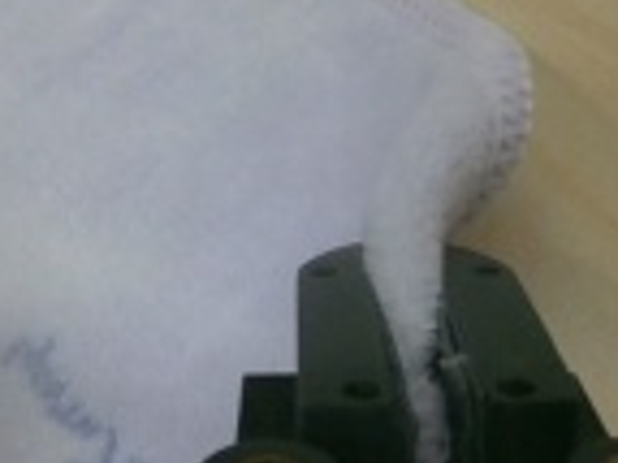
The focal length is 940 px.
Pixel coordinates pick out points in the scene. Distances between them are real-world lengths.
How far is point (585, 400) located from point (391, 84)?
70mm

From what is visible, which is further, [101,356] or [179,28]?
[179,28]

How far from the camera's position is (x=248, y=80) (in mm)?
152

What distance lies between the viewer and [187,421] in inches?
4.71

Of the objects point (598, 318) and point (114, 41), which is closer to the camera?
point (598, 318)

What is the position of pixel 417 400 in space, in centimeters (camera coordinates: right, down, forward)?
(1.0, 1.6, 8.8)

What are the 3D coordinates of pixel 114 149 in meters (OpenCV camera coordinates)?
(-0.032, -0.013, 0.154)

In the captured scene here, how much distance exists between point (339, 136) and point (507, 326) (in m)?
0.06

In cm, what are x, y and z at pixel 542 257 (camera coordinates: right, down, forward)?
(3.2, 0.4, 13.0)

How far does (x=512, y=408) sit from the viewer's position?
7.6cm

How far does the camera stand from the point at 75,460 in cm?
12.3

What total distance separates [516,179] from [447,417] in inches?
2.12

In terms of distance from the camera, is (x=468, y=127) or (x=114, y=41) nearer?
(x=468, y=127)

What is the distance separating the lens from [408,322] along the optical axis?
95 millimetres

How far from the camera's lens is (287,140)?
0.14 meters

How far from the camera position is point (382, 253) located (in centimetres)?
10.6

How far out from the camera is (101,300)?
0.451ft

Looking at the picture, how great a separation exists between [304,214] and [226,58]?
0.134ft

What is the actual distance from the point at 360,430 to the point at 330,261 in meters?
0.04

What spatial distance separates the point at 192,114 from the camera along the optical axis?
153 millimetres

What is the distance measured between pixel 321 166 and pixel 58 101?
0.185 feet
